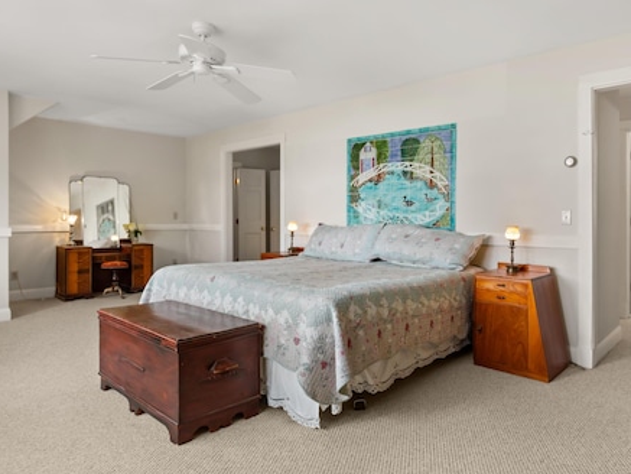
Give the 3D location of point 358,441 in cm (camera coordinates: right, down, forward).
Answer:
(22, 100, 230)

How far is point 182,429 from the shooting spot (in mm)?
2326

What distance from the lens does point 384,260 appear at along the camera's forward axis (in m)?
4.15

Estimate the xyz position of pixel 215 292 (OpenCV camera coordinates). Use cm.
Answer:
(-64, 36, 311)

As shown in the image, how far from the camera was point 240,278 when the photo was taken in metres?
3.11

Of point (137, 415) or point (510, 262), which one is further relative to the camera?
point (510, 262)

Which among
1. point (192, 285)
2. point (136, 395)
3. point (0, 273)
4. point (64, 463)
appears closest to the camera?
point (64, 463)

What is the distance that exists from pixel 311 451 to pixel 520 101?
309cm

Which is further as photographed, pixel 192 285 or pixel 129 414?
pixel 192 285

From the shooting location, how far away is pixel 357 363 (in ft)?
8.52

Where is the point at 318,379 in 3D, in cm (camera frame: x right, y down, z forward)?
(2, 73, 244)

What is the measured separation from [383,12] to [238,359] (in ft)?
7.54

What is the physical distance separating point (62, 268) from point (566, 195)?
5.98 m

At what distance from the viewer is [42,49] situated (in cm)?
380

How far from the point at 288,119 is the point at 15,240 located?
3862 millimetres

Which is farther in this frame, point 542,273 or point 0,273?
point 0,273

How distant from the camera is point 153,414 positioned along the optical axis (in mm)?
2511

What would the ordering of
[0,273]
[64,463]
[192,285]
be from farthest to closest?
[0,273] > [192,285] > [64,463]

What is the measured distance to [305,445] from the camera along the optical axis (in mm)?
2276

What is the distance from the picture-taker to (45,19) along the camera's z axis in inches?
126

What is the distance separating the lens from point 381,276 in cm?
330

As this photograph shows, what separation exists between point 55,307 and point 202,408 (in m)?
4.28

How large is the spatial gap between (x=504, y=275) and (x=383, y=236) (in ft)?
3.88
